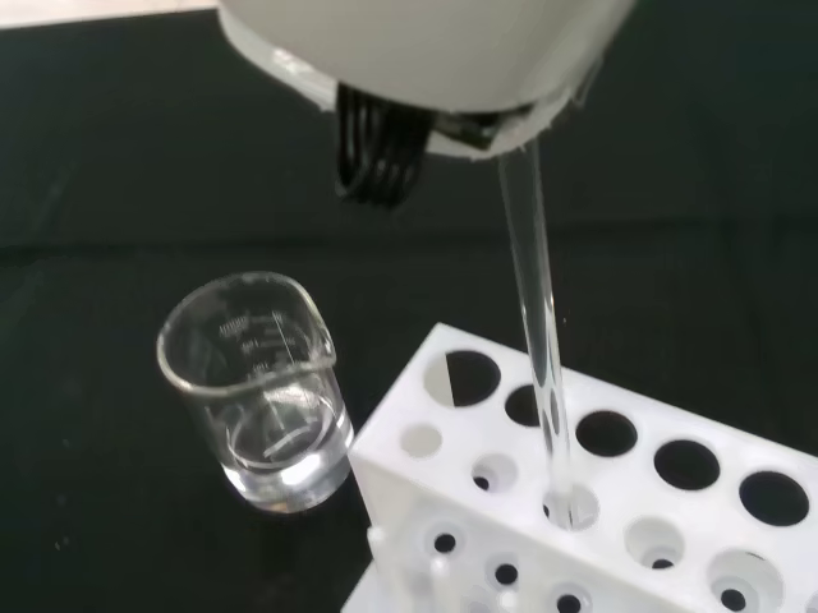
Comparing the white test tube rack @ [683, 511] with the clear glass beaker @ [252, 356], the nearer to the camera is the white test tube rack.
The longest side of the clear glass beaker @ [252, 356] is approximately 0.116 m.
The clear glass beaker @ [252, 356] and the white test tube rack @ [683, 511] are 0.211 m apart.
